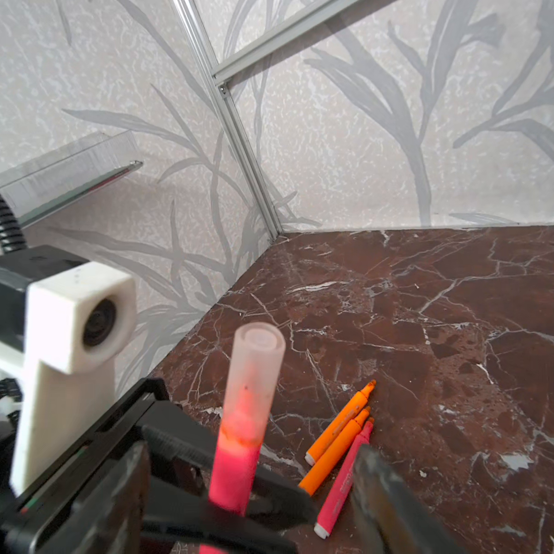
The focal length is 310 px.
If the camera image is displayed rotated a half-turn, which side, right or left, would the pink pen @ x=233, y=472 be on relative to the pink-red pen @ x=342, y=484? right
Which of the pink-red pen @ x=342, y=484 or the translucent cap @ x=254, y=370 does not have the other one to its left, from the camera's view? the translucent cap
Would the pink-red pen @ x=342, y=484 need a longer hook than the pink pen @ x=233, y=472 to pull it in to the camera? yes
